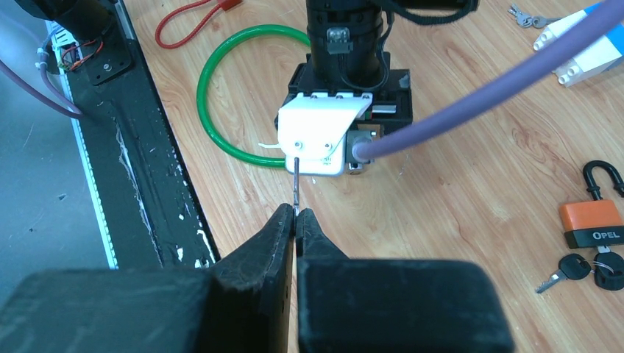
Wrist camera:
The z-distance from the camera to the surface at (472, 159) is 0.344 m.
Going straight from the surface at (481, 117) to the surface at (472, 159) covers 0.052 m.
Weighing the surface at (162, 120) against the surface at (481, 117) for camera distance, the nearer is the surface at (481, 117).
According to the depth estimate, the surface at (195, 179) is 0.399 m from the camera.
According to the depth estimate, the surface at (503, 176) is 0.334 m from the camera.
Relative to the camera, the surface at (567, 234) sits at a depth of 0.302 m.
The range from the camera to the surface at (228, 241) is 0.371 m.
